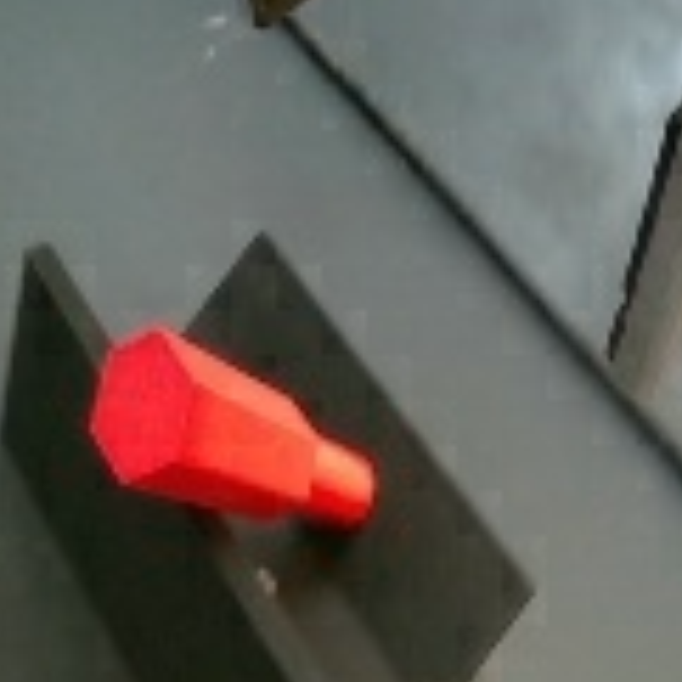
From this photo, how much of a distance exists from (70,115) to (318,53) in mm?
151

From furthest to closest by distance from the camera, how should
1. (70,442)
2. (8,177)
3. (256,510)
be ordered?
(8,177), (70,442), (256,510)

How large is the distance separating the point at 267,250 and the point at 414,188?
15.5cm

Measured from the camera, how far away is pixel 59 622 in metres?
0.22

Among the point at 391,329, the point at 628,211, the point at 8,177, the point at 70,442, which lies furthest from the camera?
the point at 628,211

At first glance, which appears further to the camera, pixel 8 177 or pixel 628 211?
pixel 628 211

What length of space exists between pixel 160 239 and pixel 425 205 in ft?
0.46

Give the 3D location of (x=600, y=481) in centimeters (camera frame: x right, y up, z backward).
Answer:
(10.1, -4.1, -33.9)

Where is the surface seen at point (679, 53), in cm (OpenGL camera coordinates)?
(16.0, 10.2, -40.6)

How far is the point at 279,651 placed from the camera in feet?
0.59

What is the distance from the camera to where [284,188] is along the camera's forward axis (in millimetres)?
377

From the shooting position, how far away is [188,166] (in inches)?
14.20

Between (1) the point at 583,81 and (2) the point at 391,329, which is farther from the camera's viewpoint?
(1) the point at 583,81

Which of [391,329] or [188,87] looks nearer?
[391,329]

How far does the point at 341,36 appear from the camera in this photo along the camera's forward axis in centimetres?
45.9

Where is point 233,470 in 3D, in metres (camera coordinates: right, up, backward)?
(-0.021, -0.019, -0.177)

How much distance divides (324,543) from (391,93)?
0.768 ft

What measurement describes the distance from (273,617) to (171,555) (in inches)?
1.11

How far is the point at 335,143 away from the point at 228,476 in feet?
0.84

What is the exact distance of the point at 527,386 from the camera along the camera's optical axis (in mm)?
359

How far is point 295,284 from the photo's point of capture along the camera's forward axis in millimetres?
274

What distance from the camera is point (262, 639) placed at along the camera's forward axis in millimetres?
179

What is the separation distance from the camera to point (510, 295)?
15.59 inches
